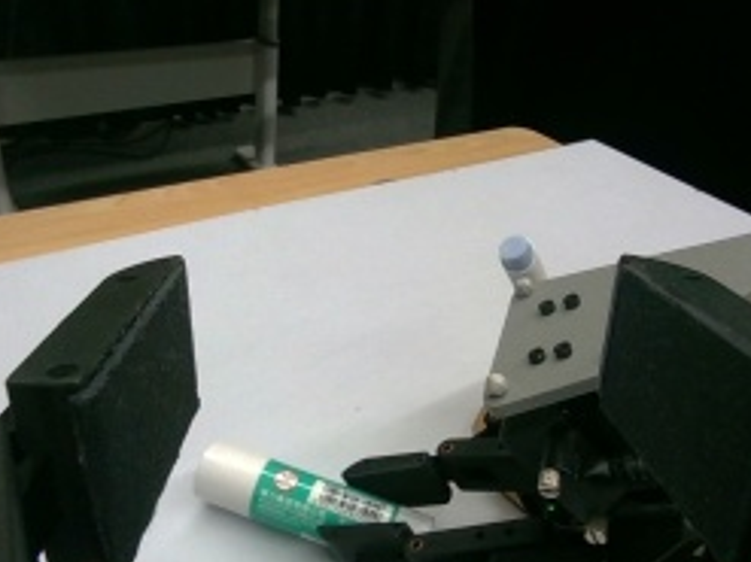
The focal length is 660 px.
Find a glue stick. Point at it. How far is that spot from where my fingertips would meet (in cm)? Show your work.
Where the fingertips would meet: pixel (411, 343), depth: about 11.2 cm
Glue stick: pixel (266, 490), depth: about 26.6 cm
Ahead = object depth - fingertip depth = 26.6 - 11.2 = 15.4 cm
Right of the fingertips: about -4.5 cm
Down from the fingertips: about 6.2 cm
Total distance = sqrt(ahead^2 + right^2 + down^2) = sqrt(15.4^2 + (-4.5)^2 + 6.2^2) = 17.2 cm
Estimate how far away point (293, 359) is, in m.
0.37
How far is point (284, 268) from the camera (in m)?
0.44
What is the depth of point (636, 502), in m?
0.18
